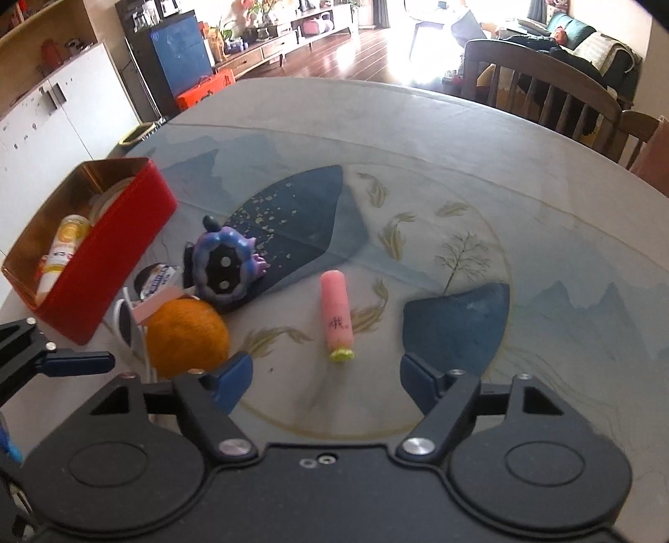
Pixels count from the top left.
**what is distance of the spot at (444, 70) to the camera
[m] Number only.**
1.978

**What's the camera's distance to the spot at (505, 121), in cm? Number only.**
32.1

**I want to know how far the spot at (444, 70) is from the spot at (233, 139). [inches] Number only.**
98.7

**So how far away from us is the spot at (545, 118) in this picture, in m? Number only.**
0.604

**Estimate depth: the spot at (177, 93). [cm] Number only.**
169.2

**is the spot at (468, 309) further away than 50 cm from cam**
no

